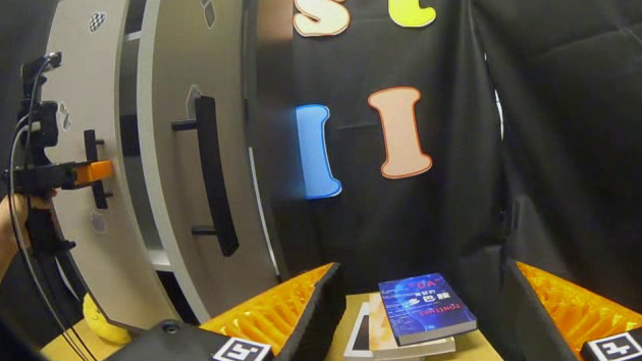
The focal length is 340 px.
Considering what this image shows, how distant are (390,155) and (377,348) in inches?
13.89

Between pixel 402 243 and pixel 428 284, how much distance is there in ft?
0.57

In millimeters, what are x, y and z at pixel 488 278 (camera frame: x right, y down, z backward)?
(286, 216, -519)

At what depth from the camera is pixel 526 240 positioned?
45.2 cm

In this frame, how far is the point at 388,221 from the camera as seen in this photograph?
1.832 feet

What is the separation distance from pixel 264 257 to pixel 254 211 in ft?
0.13

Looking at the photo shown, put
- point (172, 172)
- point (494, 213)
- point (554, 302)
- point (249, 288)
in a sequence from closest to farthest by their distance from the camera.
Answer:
point (554, 302) < point (172, 172) < point (249, 288) < point (494, 213)

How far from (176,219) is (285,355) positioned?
7.5cm

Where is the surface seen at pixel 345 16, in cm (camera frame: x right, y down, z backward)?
(3.0, -33.8, -53.7)

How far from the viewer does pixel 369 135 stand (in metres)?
0.55

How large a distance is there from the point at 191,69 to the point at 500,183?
0.52 meters

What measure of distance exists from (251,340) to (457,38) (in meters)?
0.61

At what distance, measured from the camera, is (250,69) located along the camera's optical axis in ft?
0.76

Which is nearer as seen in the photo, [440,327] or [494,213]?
[440,327]

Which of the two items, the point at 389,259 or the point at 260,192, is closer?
the point at 260,192

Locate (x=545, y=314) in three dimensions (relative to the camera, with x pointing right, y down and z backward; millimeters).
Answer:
(70, 57, -85)

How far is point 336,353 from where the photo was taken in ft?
1.19

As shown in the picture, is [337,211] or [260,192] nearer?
[260,192]

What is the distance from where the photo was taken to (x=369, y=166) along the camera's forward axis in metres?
0.55

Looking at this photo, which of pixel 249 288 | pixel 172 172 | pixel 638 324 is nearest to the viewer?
pixel 638 324

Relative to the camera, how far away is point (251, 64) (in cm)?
23.1

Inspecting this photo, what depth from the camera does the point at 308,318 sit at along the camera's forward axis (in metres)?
0.11

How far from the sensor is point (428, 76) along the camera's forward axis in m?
0.53
